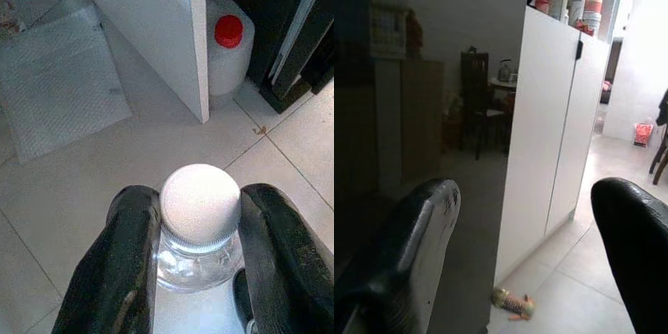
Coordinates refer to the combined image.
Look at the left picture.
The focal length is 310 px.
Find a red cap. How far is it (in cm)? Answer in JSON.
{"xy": [229, 34], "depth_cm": 44.5}
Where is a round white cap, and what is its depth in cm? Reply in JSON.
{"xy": [200, 200], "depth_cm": 9.5}
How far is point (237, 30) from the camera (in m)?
0.445
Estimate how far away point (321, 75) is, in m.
0.549
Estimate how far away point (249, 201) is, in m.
0.087
